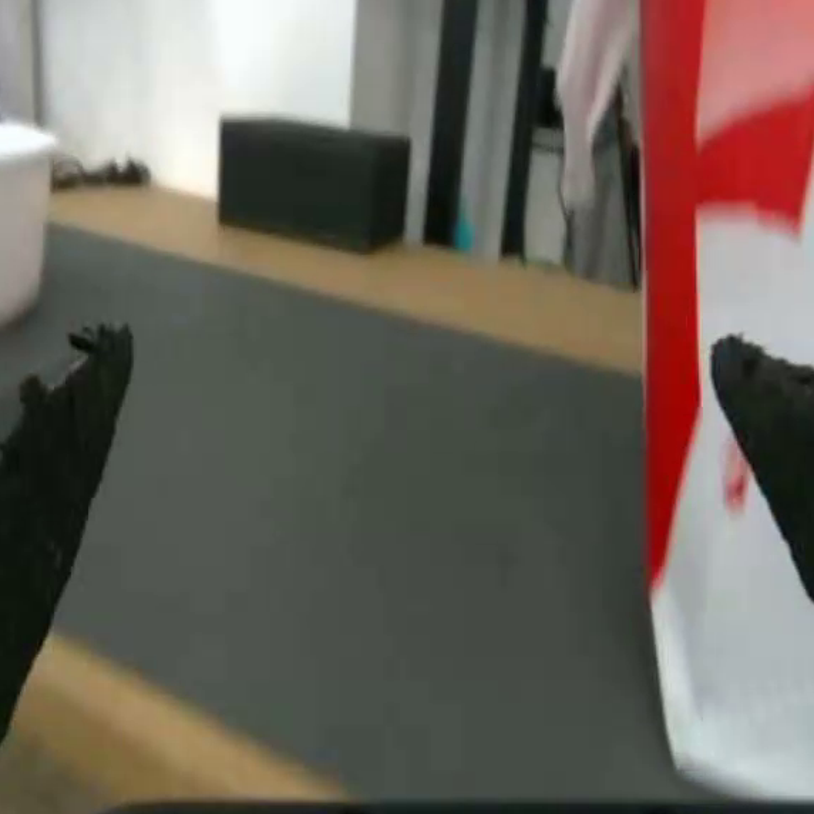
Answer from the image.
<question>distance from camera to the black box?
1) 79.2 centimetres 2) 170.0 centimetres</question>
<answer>1</answer>
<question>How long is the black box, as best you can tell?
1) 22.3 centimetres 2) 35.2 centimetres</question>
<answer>1</answer>
